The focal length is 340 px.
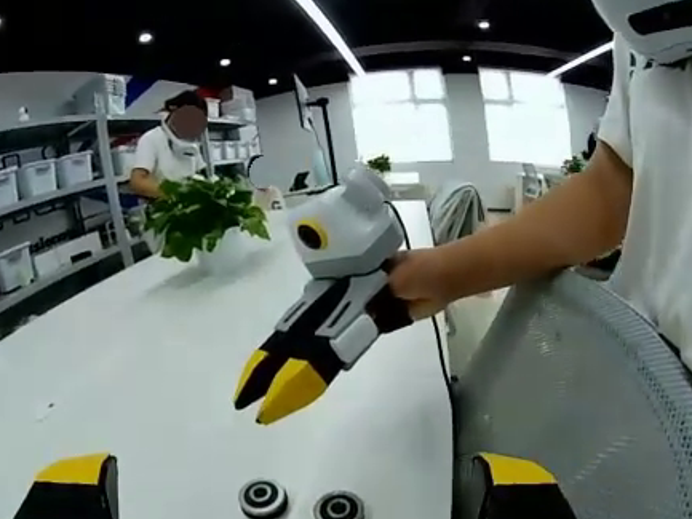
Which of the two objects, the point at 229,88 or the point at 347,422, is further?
the point at 229,88

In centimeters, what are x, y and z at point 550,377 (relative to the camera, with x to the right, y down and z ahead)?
(18.0, 9.3, 24.1)

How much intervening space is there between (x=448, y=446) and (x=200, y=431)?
0.280m

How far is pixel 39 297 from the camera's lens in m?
1.757

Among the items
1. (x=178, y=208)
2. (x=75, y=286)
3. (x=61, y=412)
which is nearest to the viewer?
(x=61, y=412)

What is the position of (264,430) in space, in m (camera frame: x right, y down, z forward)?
(-0.089, 0.190, 0.336)

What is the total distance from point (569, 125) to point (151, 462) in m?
6.851

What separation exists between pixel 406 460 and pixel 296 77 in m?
2.259

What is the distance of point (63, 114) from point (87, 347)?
299.3 centimetres

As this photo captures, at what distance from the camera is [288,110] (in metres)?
5.697

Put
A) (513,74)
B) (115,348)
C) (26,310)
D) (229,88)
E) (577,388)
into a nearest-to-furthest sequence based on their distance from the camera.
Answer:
(577,388) → (115,348) → (26,310) → (229,88) → (513,74)

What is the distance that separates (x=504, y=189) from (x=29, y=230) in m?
6.442

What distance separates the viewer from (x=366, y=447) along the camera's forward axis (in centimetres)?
30.5

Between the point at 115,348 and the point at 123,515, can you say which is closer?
the point at 123,515

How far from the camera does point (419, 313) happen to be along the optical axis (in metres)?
0.296

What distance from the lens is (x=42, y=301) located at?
1.787 meters

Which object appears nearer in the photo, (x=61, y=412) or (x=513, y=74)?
(x=61, y=412)

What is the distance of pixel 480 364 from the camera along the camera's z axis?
362 mm

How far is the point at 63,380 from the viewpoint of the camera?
422mm

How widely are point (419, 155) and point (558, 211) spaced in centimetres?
568.1

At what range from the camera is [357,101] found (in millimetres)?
5559

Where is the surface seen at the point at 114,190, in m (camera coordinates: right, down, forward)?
(-1.730, -0.591, 2.111)

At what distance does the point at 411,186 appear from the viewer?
368.2cm
